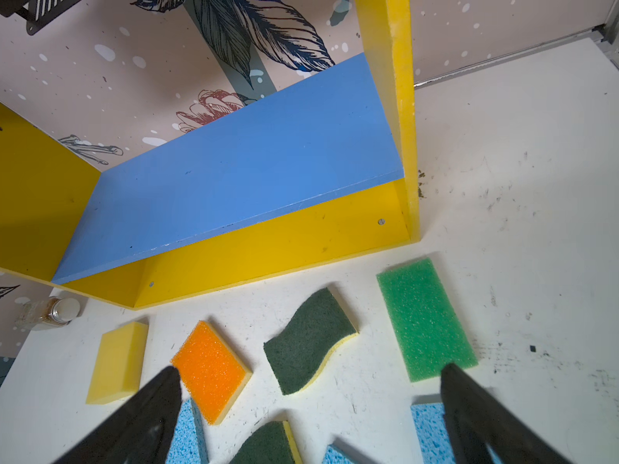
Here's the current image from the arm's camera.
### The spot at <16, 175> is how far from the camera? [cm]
Maybe 36.4 centimetres.

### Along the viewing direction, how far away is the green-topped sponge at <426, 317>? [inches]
It's roughly 11.3 inches from the lens.

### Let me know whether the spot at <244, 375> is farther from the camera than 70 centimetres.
no

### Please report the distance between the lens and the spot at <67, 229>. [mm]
407 millimetres, roughly.

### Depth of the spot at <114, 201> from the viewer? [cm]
Around 40.9 centimetres.

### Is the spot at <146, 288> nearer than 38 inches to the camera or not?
yes

